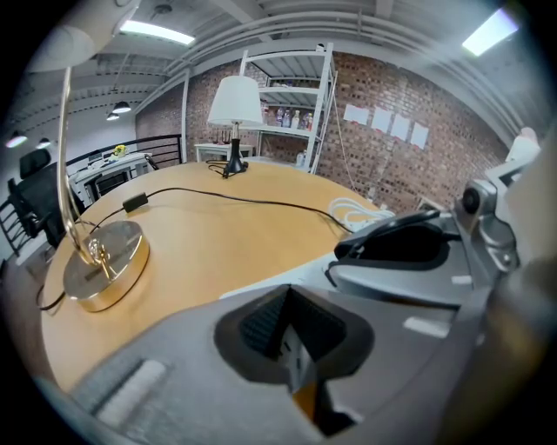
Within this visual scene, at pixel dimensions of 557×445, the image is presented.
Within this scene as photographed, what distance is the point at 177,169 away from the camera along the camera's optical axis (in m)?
0.459

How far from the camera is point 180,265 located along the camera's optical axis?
129mm

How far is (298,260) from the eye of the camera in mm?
171

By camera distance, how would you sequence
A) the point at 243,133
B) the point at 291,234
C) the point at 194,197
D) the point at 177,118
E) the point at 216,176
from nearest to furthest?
1. the point at 291,234
2. the point at 194,197
3. the point at 216,176
4. the point at 243,133
5. the point at 177,118

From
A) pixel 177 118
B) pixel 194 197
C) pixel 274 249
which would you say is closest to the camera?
pixel 274 249

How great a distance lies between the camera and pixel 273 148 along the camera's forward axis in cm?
180.8

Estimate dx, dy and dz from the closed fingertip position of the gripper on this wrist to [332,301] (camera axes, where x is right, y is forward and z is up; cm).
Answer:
(2.2, -4.1, 0.4)

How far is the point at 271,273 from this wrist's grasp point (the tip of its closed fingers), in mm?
44

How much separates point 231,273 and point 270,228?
10.4cm

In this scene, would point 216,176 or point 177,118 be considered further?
point 177,118

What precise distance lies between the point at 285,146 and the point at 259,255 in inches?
75.73

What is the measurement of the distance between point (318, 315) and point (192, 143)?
3479mm

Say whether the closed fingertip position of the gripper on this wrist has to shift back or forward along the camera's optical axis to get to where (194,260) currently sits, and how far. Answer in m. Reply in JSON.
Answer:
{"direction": "forward", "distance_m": 0.030}

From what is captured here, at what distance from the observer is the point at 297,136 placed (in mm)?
1559

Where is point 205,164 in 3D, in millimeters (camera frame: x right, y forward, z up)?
(-385, 572, 278)

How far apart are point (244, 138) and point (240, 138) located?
76mm

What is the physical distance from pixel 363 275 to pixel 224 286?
0.128m

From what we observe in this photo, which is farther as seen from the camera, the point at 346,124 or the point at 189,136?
the point at 189,136

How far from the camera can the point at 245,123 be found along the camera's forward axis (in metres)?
0.433

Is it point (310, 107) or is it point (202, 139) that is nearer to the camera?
point (310, 107)

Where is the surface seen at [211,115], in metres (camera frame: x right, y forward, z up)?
(-0.247, 0.346, 0.363)

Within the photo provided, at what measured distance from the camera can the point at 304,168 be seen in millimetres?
1264

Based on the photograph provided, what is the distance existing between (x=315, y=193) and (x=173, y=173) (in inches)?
21.71

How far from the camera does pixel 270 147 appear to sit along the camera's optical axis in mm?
1817

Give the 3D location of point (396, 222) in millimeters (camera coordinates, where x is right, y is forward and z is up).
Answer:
(99, 93, -3)

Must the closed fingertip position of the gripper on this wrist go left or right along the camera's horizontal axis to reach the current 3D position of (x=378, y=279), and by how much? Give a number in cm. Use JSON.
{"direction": "right", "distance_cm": 5.1}

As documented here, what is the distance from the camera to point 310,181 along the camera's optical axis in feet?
1.821
